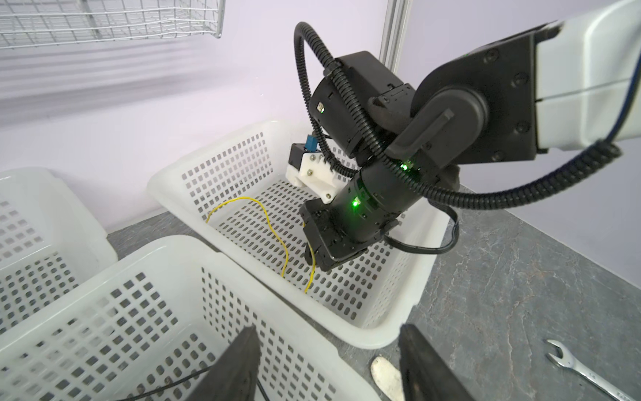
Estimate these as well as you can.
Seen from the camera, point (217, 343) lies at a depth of twenty-seven centimetres.
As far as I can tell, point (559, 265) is thirty-nine centimetres from the camera.
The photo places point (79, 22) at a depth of twenty centimetres.
